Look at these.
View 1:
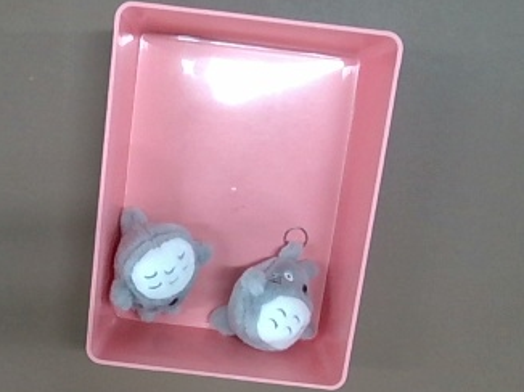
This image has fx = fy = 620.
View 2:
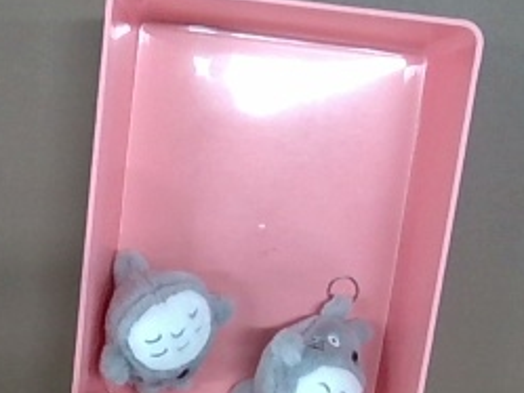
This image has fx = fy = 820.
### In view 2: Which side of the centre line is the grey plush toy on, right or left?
left

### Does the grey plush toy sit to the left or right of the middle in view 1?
left

